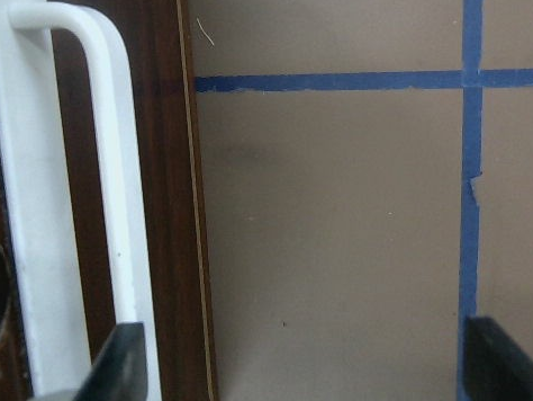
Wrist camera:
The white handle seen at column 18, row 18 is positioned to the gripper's left.
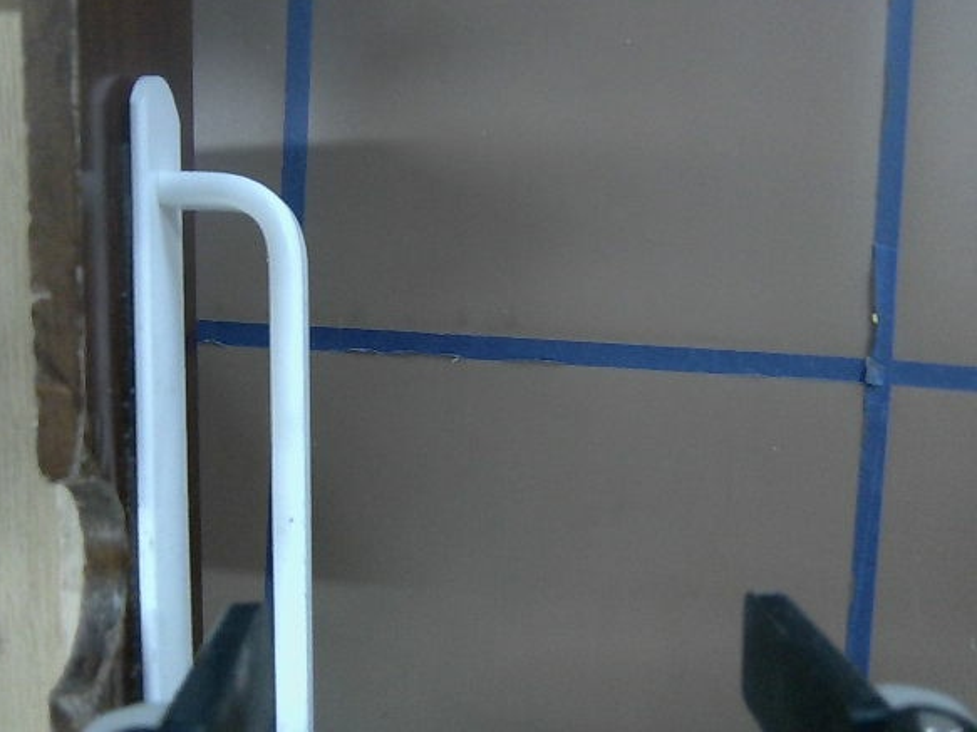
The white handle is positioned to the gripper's left.
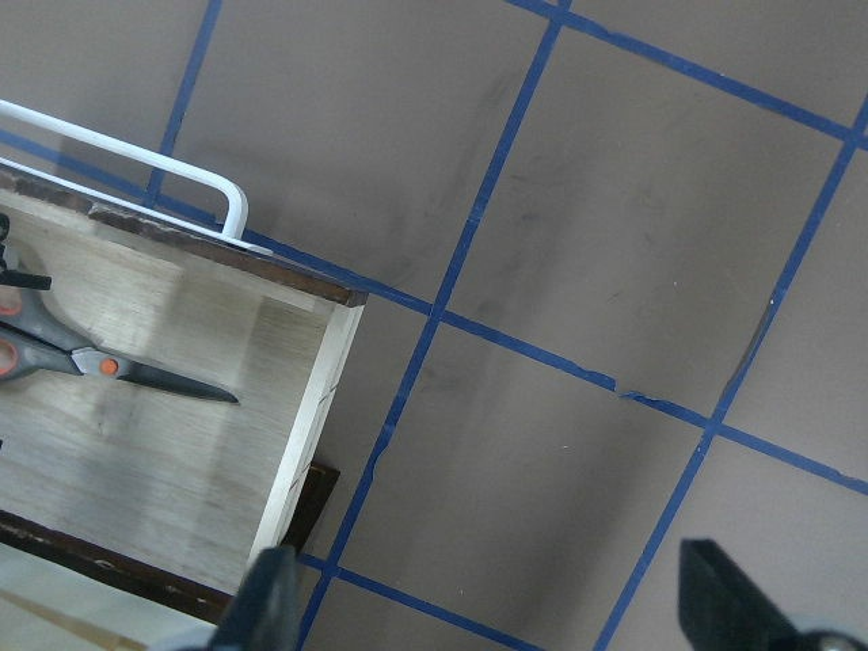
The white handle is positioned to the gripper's left.
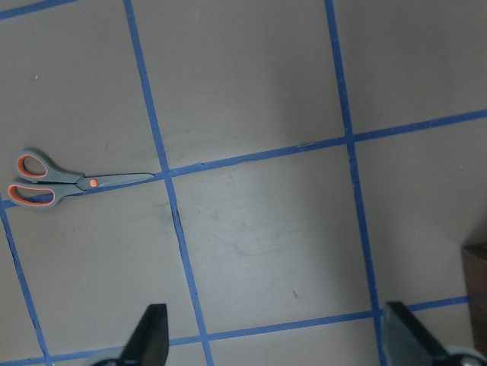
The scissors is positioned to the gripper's left.
